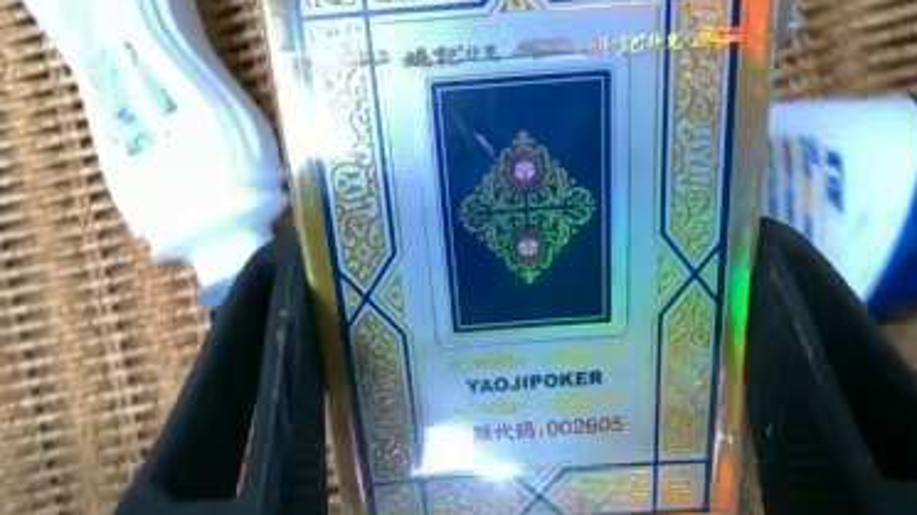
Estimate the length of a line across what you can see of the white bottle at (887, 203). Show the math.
True size ≈ 5.0 cm
Edge pixels: (887, 97), (887, 309)
Size in the image = 309 - 97 = 212 px
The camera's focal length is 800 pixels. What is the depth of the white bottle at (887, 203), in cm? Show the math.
Depth = focal length * true size / size in the image = 800 * 5.0 / 212 = 18.9 cm
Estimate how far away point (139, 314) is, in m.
0.226
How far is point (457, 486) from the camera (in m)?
0.125
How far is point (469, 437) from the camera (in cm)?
12.0
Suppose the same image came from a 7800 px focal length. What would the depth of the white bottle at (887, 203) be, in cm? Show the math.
Depth = focal length * true size / size in the image = 7800 * 5.0 / 212 = 184.0 cm
